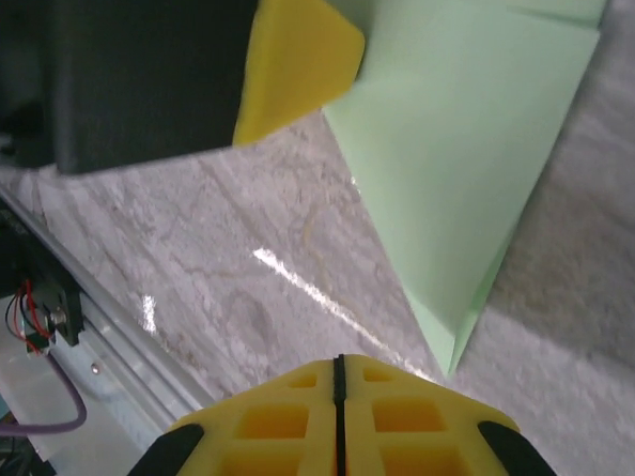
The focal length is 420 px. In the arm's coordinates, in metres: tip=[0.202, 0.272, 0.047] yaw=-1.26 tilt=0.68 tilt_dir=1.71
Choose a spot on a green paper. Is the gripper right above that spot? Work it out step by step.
Green paper: at (447, 123)
Spot straight below the gripper: (419, 308)
Offset right in the image ≈ 0.005 m
Offset up in the image ≈ 0.053 m
Image right, in the arm's axes = (cos(yaw), sin(yaw)) = (cos(-1.26), sin(-1.26)) = (0.306, -0.952)
Image up, in the arm's axes = (-sin(yaw), cos(yaw)) = (0.952, 0.306)
Move = offset right × image right + offset up × image up = 0.005 × (0.306, -0.952) + 0.053 × (0.952, 0.306) = (0.052, 0.011) m
Target = tip + move = (0.202, 0.272) + (0.052, 0.011) = (0.254, 0.283) m
Length of the move = √(0.052² + 0.011²) = 0.053 m
Lined up (within 0.02 m)? 0.053 ≥ 0.02, so no
